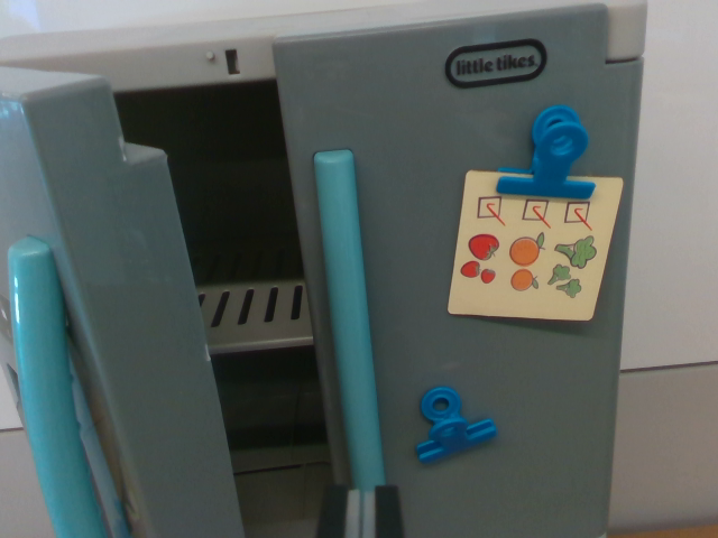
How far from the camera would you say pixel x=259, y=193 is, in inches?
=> 24.0
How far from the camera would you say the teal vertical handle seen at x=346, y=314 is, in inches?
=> 13.7
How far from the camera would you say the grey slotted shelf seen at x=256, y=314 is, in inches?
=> 19.4
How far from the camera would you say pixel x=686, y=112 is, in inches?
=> 24.1
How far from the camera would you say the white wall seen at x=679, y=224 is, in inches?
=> 25.7
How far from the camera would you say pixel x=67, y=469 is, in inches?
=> 10.7
